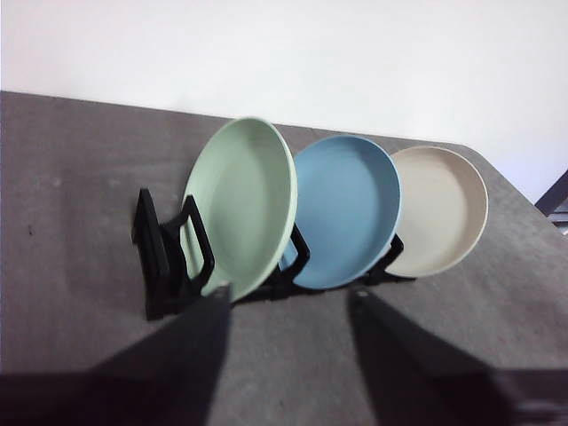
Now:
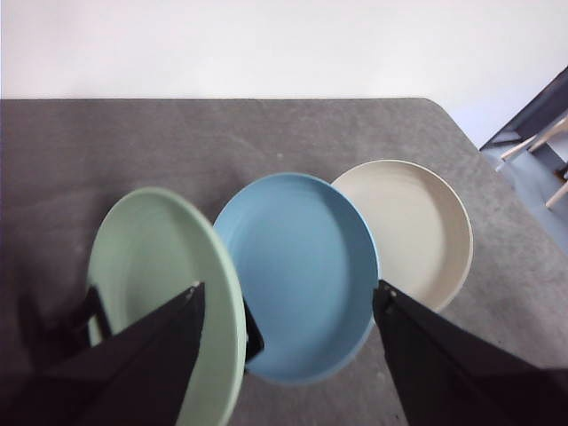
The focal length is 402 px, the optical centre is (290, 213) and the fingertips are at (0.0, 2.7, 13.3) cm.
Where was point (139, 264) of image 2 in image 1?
[223, 185]
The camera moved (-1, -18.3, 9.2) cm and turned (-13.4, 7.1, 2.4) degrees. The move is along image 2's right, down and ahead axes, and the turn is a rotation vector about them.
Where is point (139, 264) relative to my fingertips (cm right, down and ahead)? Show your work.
Match in image 1: (223, 185)
Lens distortion: small
With the camera's turn undone = (223, 185) rotated by (13.4, -7.1, -2.4) degrees = (163, 89)
Shift in y = 89 - 264 = -175 px
Pixels from centre = 89 - 213 = -124 px
Depth = (focal length × move down - pixels from centre × move ahead) / shift = (402 × (-18.3) - (-124) × 9.2) / (-175) = (-7356.6 - (-1140.8)) / (-175) = -6215.8 / (-175) = 35.5 cm
Right of the camera = (x - centre x) × depth / focal length = (139 - 290) × 35.5 / 402 = -13.3 cm
Down from the camera = (y - centre y) × depth / focal length = (264 - 213) × 35.5 / 402 = 4.5 cm
From the fingertips = (right, down, depth) - fingertips = (-13.3, 4.5, 35.5) - (0.0, 2.7, 13.3) = (-13.3, 1.8, 22.2) cm
Between the fingers? no
